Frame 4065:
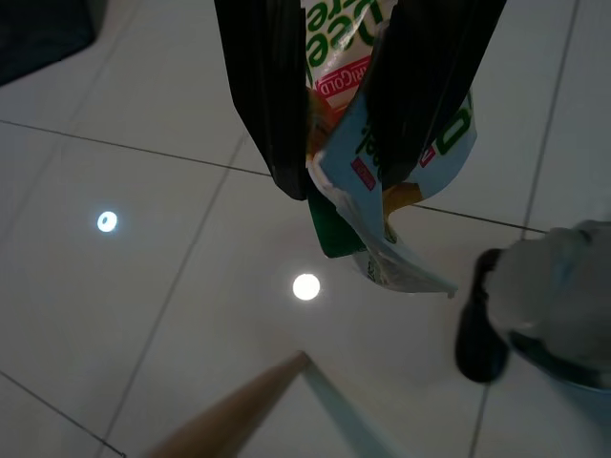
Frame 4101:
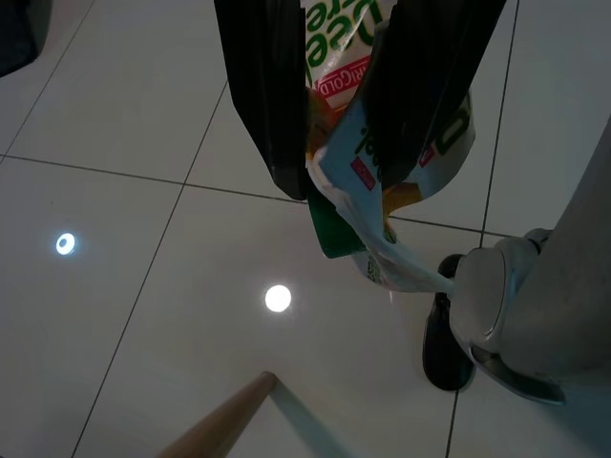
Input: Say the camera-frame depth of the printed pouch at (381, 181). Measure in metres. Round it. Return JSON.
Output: {"result_m": 0.09}
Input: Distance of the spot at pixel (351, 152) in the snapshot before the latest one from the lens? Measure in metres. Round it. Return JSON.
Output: {"result_m": 0.08}
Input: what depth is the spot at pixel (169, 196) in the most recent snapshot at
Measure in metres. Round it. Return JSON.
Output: {"result_m": 0.72}
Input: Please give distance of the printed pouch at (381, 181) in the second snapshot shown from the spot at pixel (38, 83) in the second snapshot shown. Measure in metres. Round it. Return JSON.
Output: {"result_m": 1.10}
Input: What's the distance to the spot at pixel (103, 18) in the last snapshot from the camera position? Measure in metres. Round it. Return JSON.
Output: {"result_m": 0.92}
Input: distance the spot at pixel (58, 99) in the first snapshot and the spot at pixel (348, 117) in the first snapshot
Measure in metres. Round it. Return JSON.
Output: {"result_m": 1.11}
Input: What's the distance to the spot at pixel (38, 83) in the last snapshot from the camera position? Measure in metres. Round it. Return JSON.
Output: {"result_m": 0.89}
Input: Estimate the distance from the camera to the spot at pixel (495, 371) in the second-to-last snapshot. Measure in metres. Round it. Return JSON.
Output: {"result_m": 0.51}
